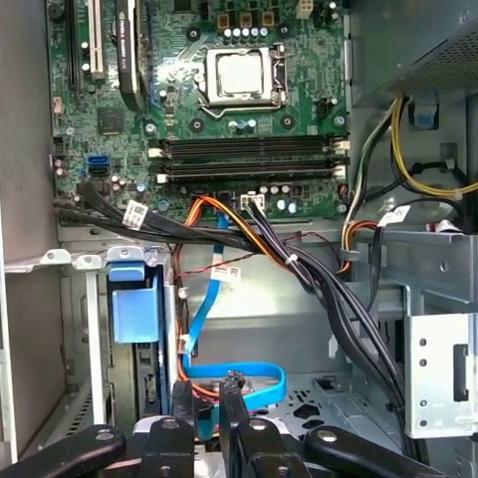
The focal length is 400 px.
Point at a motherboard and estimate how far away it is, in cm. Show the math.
Position in the image: (186, 100)
Edges: (52, 110), (346, 110)
Size in pixels = 346 − 52 = 294 px
Actual size ≈ 24.2 cm
Distance = focal length × actual size ÷ size in pixels = 400 × 24.2 ÷ 294 = 32.9 cm
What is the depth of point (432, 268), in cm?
22.1
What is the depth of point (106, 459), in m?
0.10
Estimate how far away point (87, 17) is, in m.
0.32
